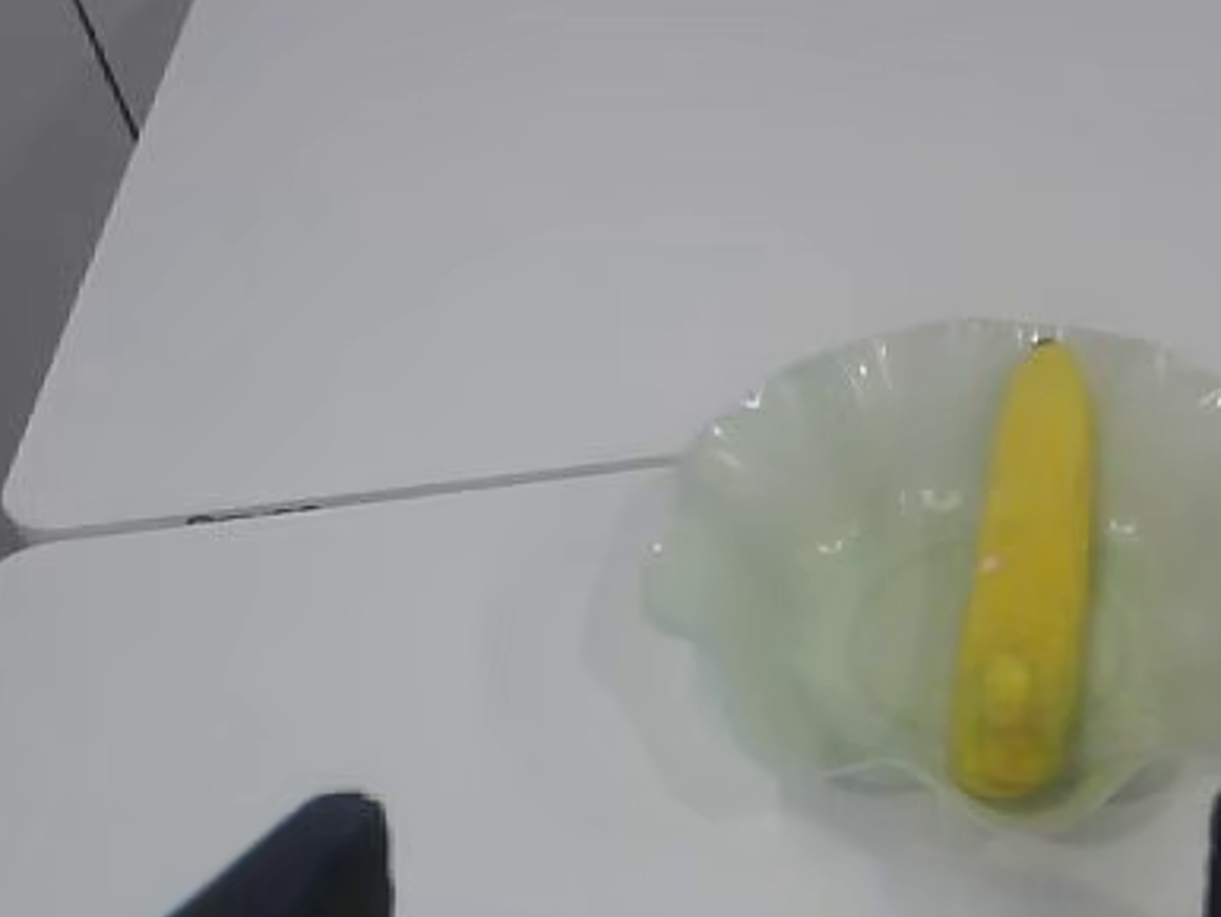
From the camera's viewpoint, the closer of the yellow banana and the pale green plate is the yellow banana.
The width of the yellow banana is 1.5 inches.
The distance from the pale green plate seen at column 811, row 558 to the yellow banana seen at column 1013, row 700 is 6.2 inches.
